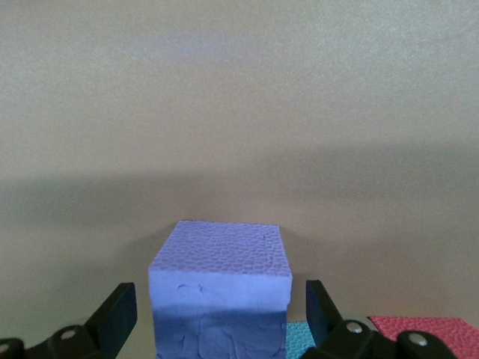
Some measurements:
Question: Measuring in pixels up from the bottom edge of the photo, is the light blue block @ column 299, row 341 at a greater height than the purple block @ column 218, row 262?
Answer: no

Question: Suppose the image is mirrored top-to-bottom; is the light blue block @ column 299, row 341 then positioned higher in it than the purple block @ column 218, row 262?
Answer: yes

